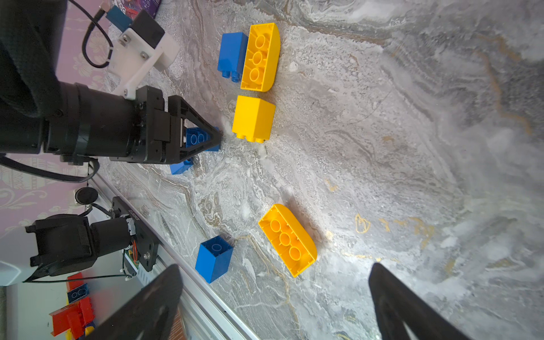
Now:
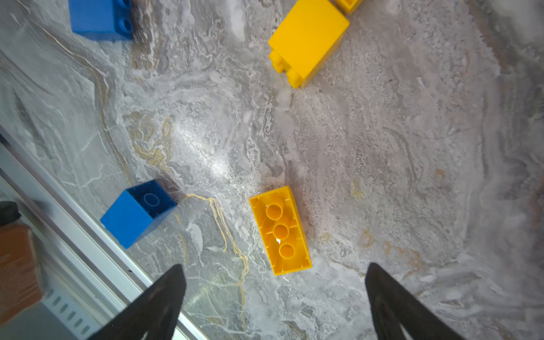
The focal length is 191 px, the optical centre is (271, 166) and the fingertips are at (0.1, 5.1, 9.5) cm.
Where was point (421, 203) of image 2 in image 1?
[388, 171]
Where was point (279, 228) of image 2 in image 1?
[284, 237]
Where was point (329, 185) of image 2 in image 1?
[311, 191]
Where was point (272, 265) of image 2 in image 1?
[289, 269]
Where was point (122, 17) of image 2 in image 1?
[186, 157]
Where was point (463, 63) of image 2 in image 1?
[352, 62]
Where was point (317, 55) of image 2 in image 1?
[253, 122]
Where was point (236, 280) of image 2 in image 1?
[284, 298]
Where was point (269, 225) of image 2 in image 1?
[277, 237]
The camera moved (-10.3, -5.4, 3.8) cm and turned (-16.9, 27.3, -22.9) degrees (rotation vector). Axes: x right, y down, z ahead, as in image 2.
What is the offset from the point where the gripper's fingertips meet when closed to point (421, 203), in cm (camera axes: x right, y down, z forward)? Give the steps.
Match in image 1: (388, 171)
Lens distortion: small
Without the rotation = (388, 171) rotated by (16.9, -27.3, 22.9) degrees = (288, 140)
Disparity in x = 288 − 421 = -133 px
Pixels from centre = 288 − 271 = 17 px
Depth = (focal length × move right − pixels from centre × move ahead) / disparity = (191 × (-10.3) − 17 × 3.8) / (-133) = (-1967.3 − 64.6) / (-133) = -2031.9 / (-133) = 15.3 cm
Right of the camera ≈ 12.0 cm
Down from the camera ≈ 2.7 cm
Offset = (right, down, depth) − fingertips = (12.0, 2.7, 15.3) − (0.1, 5.1, 9.5) = (11.9, -2.4, 5.8) cm
Between the fingers? no
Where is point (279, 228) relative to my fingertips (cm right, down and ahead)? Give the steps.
Match in image 1: (284, 237)
Lens distortion: small
Without the rotation = (284, 237) rotated by (16.9, -27.3, 22.9) degrees = (173, 163)
Disparity in x = 173 − 279 = -106 px
Pixels from centre = 173 − 271 = -98 px
Depth = (focal length × move right − pixels from centre × move ahead) / disparity = (191 × (-10.3) − (-98) × 3.8) / (-106) = (-1967.3 − (-372.4)) / (-106) = -1594.9 / (-106) = 15.0 cm
Right of the camera ≈ 0.6 cm
Down from the camera ≈ 4.6 cm
Offset = (right, down, depth) − fingertips = (0.6, 4.6, 15.0) − (0.1, 5.1, 9.5) = (0.5, -0.5, 5.5) cm
Between the fingers? no
